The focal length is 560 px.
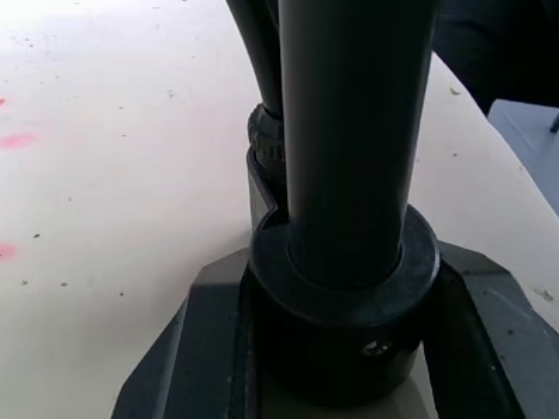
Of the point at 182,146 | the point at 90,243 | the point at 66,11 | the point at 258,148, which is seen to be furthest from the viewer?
the point at 66,11

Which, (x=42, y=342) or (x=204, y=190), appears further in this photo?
(x=204, y=190)

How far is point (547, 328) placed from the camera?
68 mm

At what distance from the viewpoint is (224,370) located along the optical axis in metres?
0.064

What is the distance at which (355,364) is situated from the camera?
0.079 m

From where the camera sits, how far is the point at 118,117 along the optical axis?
143 mm

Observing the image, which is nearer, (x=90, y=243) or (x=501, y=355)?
(x=501, y=355)

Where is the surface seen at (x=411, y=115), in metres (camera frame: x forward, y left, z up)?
(0.061, -0.015, 0.010)

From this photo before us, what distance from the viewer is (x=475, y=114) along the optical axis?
0.517ft

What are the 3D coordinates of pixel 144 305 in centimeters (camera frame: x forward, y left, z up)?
(10.3, 2.5, -1.8)

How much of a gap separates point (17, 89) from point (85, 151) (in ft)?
0.113

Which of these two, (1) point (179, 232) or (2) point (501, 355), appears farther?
(1) point (179, 232)

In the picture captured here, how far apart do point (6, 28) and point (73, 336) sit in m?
0.117

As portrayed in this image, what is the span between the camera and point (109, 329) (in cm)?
9.9

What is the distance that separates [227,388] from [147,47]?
0.132 metres

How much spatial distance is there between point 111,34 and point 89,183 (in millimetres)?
68

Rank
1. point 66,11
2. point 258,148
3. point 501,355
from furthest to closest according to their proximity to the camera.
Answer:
point 66,11
point 258,148
point 501,355

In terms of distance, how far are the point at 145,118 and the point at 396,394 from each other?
9.2 centimetres

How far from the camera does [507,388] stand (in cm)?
6.1

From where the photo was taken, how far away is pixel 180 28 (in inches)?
6.99

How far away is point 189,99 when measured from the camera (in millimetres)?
151

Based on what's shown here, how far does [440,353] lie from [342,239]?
0.96 inches

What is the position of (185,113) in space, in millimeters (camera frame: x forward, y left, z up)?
(147, 25, 26)
